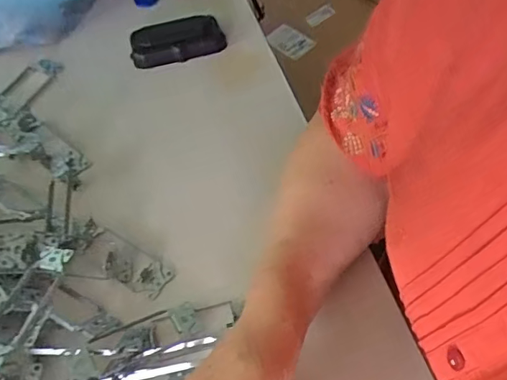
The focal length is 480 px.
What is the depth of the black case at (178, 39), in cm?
56.3
